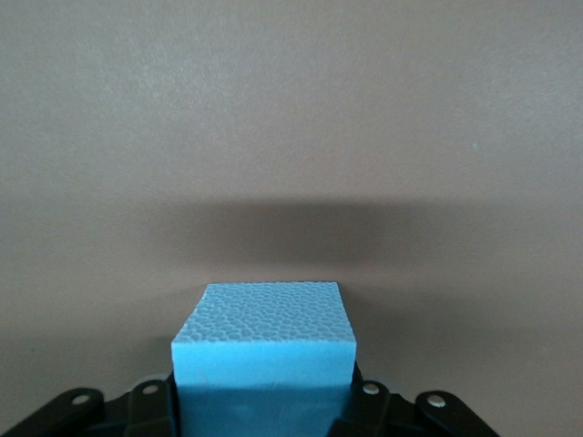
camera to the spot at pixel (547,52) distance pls 145 mm.
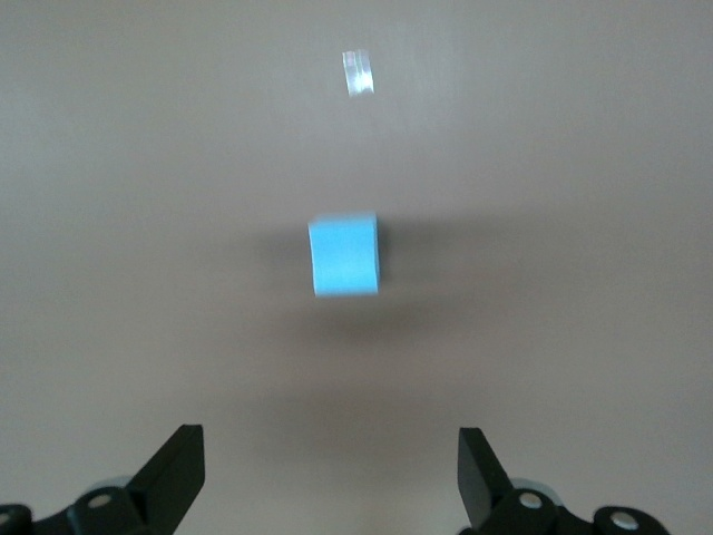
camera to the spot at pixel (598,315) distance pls 440 mm.
